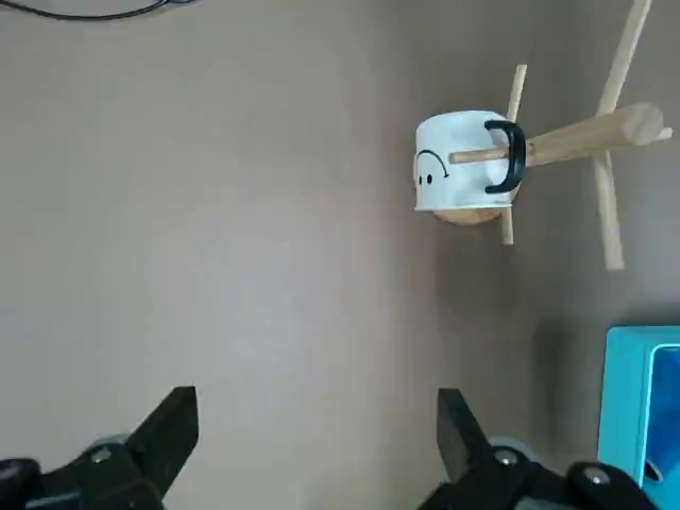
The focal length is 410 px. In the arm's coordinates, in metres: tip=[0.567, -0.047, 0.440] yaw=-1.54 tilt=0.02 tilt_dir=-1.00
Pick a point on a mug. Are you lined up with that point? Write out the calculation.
Mug: pixel (462, 176)
Going straight down, the gripper lands at: (335, 261)
Error right in the picture ≈ 0.110 m
Error up in the picture ≈ 0.098 m
Picture right, in the arm's axes = (cos(yaw), sin(yaw)) = (cos(-1.54), sin(-1.54)) = (0.031, -1.000)
Picture up, in the arm's axes = (-sin(yaw), cos(yaw)) = (1.000, 0.031)
Move = error right · picture right + error up · picture up = 0.110 · (0.031, -1.000) + 0.098 · (1.000, 0.031) = (0.101, -0.107) m
Goal = tip + move = (0.567, -0.047) + (0.101, -0.107) = (0.668, -0.154) m
Length of the move = √(0.101² + (-0.107)²) = 0.147 m
Lined up (within 0.02 m)? 0.147 ≥ 0.02, so no
